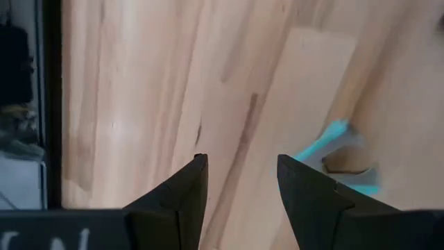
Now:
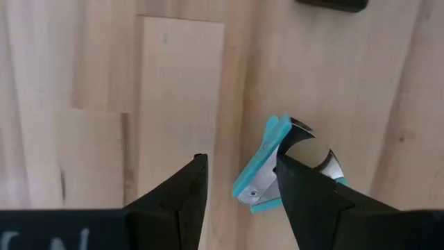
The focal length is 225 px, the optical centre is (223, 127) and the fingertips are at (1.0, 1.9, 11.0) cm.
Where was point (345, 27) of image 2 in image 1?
out of view
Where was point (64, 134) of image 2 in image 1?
[210, 100]
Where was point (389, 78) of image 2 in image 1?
out of view
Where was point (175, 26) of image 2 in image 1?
[314, 36]
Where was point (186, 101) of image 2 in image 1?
[305, 94]
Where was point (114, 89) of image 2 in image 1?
[253, 74]
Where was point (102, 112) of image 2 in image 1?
[239, 90]
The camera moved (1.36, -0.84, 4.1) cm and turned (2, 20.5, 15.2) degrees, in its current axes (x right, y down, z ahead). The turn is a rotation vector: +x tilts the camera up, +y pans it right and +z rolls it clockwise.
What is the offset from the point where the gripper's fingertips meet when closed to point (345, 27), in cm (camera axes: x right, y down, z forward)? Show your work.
In image 1: out of view, so can't triangulate
Depth ≈ 11.4 cm
Right of the camera = (x - centre x) · depth / focal length = (345 - 223) · 11.4 / 225 = 6.2 cm
Down from the camera = (y - centre y) · depth / focal length = (27 - 127) · 11.4 / 225 = -5.1 cm
Offset = (right, down, depth) - fingertips = (6.2, -5.1, 11.4) - (1.0, 1.9, 11.0) = (5.2, -7.0, 0.4) cm
Between the fingers? no
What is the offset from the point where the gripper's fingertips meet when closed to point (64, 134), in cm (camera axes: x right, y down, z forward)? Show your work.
In image 1: (210, 100)
Lens distortion: small
Without the rotation = (210, 100) rotated by (-2, -20.5, -15.2) degrees = (118, 122)
Parallax in x = 118 - 64 = 54 px
Pixels from centre = 118 - 223 = -105 px
Depth = (focal length · move right - pixels from centre · move ahead) / parallax = (225 · 1.36 - (-105) · 4.1) / 54 = (306 - (-430.5)) / 54 = 736.5 / 54 = 13.6 cm
Right of the camera = (x - centre x) · depth / focal length = (64 - 223) · 13.6 / 225 = -9.6 cm
Down from the camera = (y - centre y) · depth / focal length = (134 - 127) · 13.6 / 225 = 0.4 cm
Offset = (right, down, depth) - fingertips = (-9.6, 0.4, 13.6) - (1.0, 1.9, 11.0) = (-10.6, -1.5, 2.6) cm
Between the fingers? no
